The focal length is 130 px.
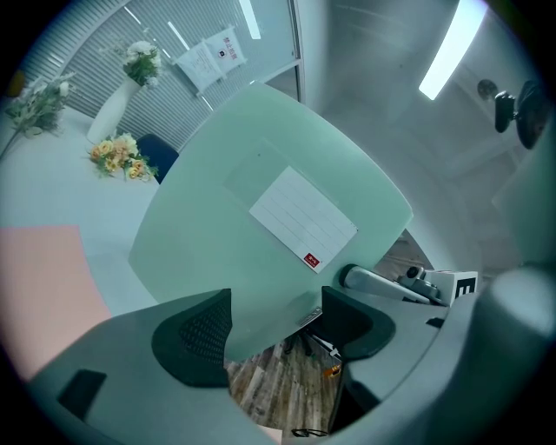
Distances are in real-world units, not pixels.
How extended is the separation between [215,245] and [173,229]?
0.193 ft

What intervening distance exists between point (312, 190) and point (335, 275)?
0.280ft

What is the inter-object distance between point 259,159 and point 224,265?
0.363ft

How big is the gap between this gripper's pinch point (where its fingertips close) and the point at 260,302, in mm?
42

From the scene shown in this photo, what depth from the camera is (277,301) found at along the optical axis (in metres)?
0.12

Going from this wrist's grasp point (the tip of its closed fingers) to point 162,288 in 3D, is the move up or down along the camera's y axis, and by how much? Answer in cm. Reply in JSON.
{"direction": "down", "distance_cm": 3.7}

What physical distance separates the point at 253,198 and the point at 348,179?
0.301 ft

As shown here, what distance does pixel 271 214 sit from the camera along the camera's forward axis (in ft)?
0.39

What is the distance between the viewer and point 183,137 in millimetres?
858

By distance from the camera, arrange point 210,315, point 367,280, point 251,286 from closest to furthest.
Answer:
point 210,315, point 367,280, point 251,286

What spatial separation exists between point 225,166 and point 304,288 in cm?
14.4

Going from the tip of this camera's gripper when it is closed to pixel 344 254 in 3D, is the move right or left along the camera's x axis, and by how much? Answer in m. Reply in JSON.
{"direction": "right", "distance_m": 0.057}

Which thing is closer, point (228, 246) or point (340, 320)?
point (340, 320)

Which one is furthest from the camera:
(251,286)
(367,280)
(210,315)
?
(251,286)

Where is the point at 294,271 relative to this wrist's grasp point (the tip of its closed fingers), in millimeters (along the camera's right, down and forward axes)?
(9, -8, 11)

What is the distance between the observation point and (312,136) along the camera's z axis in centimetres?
11.1

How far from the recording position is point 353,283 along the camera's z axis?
10.3 cm

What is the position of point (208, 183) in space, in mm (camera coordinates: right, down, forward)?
(-69, -41, 122)

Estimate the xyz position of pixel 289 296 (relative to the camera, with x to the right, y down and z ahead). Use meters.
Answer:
(0.013, 0.074, 0.124)

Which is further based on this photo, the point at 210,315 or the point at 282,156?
the point at 282,156

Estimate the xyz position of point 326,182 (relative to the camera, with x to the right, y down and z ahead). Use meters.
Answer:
(0.045, -0.038, 0.113)

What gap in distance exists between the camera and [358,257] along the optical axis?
115 mm

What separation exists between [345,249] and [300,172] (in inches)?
3.31

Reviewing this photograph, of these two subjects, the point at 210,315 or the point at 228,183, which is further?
the point at 228,183

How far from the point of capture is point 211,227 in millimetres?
124

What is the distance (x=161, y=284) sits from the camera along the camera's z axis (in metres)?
0.14

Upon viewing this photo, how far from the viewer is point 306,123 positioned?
11.1 cm
